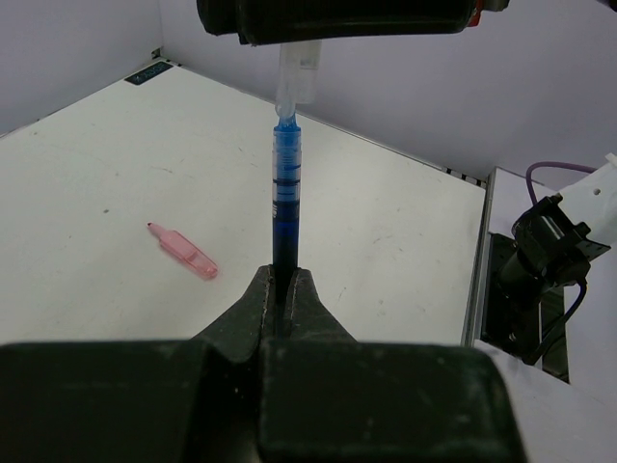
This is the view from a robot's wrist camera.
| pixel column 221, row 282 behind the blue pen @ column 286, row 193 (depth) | 13 in |
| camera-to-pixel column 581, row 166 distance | 25 in |
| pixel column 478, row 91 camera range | 25 in |
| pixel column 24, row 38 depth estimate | 22 in |
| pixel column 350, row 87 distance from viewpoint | 29 in |
